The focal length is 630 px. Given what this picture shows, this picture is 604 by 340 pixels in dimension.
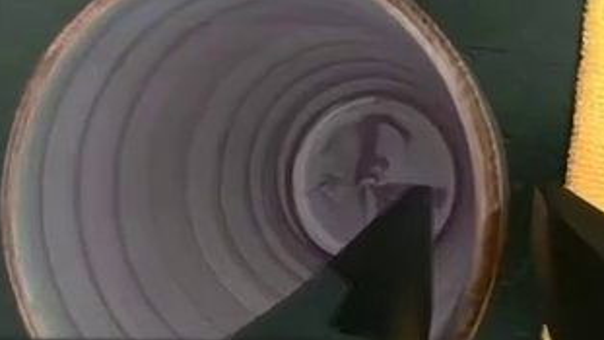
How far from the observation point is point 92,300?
12.7 cm

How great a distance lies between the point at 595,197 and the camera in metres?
0.172

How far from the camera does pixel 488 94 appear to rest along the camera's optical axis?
186 millimetres

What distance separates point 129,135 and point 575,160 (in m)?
0.120

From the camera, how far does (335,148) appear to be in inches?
7.46

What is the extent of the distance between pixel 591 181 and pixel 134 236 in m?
0.121

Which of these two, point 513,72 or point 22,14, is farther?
point 22,14

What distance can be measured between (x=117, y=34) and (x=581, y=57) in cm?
12.8

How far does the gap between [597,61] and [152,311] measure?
13.2cm

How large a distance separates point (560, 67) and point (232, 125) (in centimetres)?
9.7

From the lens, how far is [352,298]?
0.224 ft

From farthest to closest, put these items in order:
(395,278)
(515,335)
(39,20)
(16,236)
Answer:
(39,20) → (515,335) → (16,236) → (395,278)

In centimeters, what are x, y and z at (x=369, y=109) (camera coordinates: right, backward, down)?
(2.0, -18.0, -1.7)

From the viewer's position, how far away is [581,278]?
77 millimetres

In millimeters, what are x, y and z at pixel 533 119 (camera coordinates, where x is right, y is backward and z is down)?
(69, -181, -15)

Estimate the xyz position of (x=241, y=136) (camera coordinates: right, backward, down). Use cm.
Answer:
(-1.4, -16.7, -0.9)

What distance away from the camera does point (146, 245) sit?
5.54 inches

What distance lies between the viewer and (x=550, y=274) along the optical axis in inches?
3.56

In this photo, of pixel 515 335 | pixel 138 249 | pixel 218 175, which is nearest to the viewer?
pixel 138 249

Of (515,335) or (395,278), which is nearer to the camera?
(395,278)

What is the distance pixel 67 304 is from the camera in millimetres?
123

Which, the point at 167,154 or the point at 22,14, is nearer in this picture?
the point at 167,154
